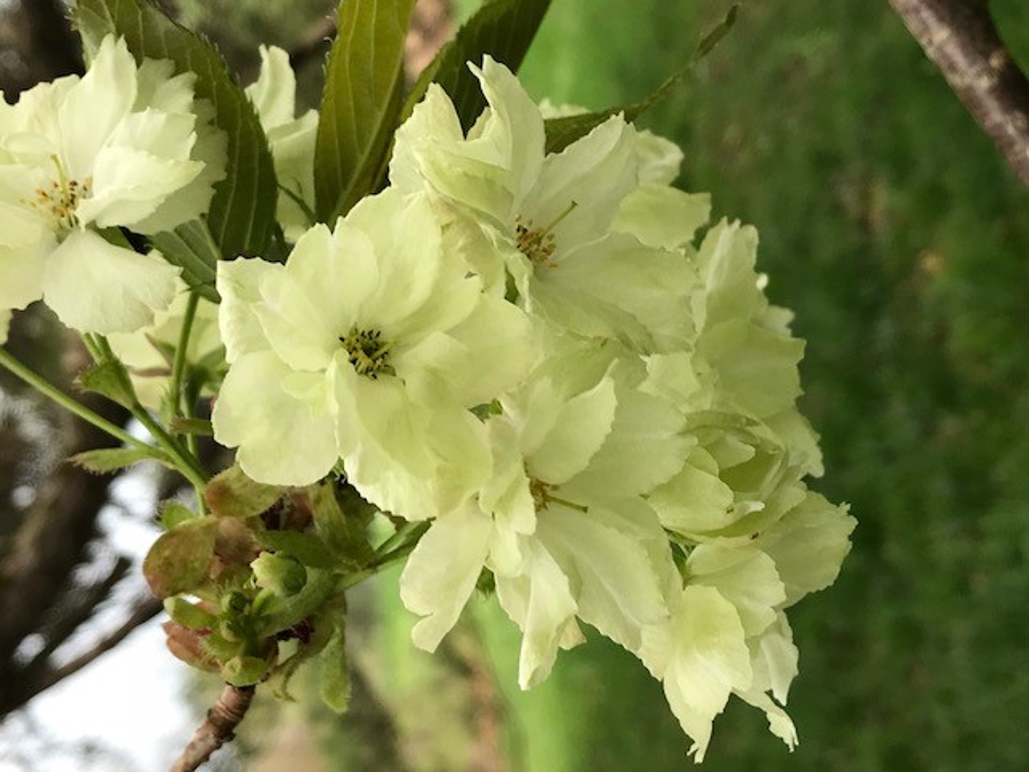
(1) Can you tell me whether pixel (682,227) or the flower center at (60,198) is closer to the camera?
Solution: The flower center at (60,198).
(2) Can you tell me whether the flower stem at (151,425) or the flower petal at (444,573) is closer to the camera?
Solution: The flower petal.
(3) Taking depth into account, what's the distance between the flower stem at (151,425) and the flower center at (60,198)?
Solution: 3.7 cm.
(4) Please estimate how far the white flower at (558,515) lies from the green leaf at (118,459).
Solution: 7.3 cm.
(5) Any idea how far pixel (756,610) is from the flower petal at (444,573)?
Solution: 4.6 cm.
